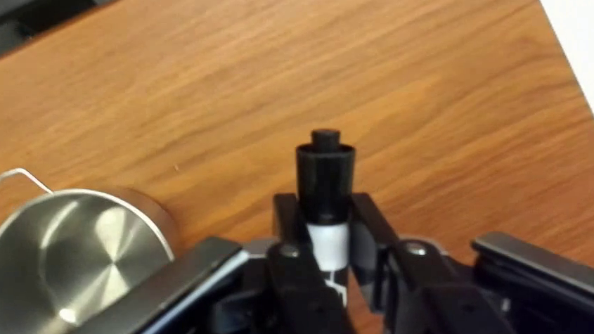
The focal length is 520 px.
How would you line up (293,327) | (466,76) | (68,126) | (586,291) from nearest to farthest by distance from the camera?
1. (293,327)
2. (586,291)
3. (68,126)
4. (466,76)

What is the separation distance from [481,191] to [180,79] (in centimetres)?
19.3

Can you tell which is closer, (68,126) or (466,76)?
(68,126)

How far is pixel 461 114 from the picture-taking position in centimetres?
32.2

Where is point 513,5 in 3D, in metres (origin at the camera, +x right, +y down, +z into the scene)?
(0.127, -0.096, 0.322)

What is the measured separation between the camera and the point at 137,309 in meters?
0.10

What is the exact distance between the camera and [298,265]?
116mm

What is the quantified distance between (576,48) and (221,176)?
1.252ft

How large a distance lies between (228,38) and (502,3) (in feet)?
0.54

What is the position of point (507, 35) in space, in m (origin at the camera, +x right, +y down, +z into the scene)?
(0.123, -0.078, 0.323)

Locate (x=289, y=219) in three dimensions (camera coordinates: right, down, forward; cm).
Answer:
(-0.2, 1.6, 15.6)

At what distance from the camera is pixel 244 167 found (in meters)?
0.31

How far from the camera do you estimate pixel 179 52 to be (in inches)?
11.81

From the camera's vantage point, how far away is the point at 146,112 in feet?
0.98

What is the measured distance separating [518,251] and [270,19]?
0.704ft

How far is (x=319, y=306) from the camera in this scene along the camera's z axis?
0.320 feet

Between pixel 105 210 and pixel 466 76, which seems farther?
pixel 466 76

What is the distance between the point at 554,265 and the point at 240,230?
206 mm

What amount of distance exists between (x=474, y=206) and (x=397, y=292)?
0.21 metres

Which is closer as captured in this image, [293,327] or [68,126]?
[293,327]

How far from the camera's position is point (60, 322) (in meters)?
0.29

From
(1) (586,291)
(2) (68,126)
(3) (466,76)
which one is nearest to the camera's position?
(1) (586,291)

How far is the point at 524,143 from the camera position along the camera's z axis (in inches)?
12.86
